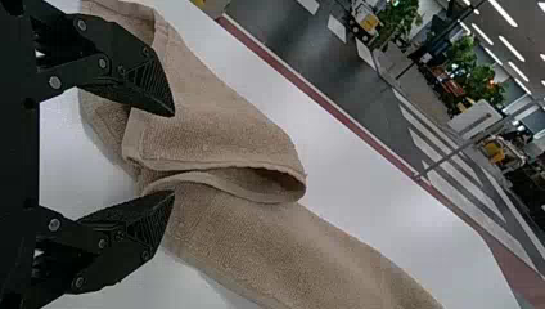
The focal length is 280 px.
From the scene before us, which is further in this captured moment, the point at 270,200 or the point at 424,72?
the point at 424,72

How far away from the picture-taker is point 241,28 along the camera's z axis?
289.9 cm

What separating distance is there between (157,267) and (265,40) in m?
3.26

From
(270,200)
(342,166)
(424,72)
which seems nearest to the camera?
(270,200)

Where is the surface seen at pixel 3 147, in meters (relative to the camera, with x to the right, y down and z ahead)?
(-0.088, -0.002, 0.090)

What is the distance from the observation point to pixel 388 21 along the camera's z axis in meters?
7.84

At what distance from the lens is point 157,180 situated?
0.683 feet

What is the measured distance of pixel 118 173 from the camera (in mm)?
215

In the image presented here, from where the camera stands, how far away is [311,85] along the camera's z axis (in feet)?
10.09

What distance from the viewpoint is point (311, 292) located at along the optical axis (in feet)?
0.76

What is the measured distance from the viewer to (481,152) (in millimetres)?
6775

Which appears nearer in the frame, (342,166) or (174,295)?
(174,295)

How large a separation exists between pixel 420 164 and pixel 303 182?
392.4 centimetres

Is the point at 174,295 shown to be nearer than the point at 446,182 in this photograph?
Yes

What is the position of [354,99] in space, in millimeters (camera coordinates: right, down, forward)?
(1096, -719, 3741)

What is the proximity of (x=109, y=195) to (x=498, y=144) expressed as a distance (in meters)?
8.39

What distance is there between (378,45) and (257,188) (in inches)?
343.67

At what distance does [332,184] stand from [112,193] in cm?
28.2

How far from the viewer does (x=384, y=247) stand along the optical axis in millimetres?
381

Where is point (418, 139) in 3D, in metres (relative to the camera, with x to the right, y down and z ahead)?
(2.327, -0.217, 4.423)

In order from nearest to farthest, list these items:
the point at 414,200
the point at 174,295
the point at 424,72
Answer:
the point at 174,295 → the point at 414,200 → the point at 424,72

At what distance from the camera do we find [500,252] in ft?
11.02

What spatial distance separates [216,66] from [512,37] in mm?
8898
